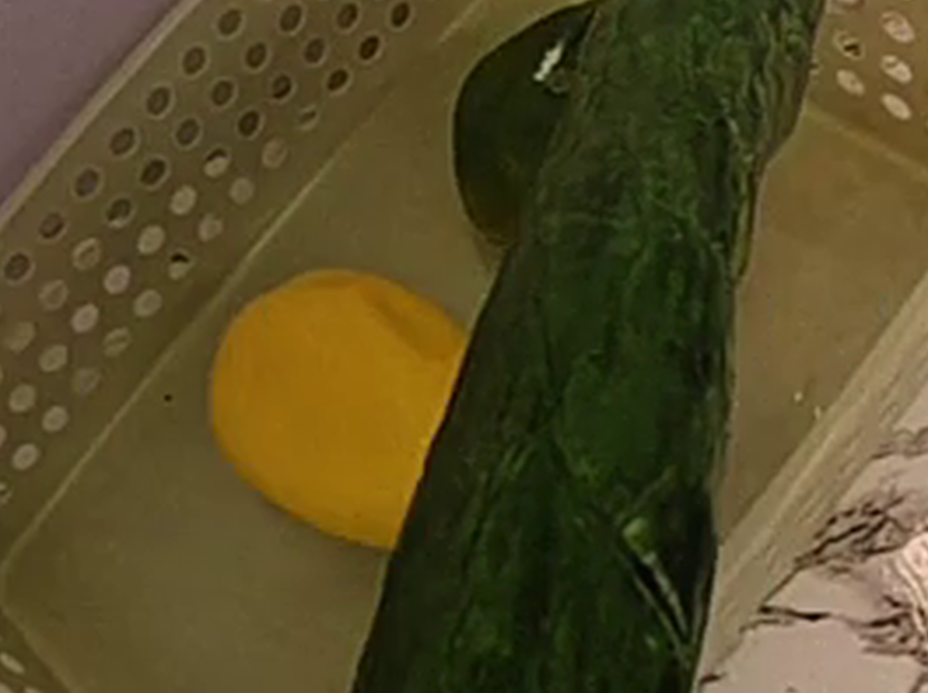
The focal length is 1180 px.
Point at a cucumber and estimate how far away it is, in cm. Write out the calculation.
Location: (572, 533)
Endpoints: (410, 508), (716, 565)
Span in the image = sqrt((716 - 410)^2 + (565 - 508)^2) = 311 px
Real span ≈ 2.5 cm
Depth = focal length * real span / span in the image = 1180 * 2.5 / 311 = 9.5 cm
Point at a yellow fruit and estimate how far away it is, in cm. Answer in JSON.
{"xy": [334, 404], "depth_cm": 27.3}
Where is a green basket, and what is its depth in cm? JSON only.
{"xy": [15, 446], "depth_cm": 33.8}
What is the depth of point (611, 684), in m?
0.086
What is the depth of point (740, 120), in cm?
11.2
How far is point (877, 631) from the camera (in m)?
0.270
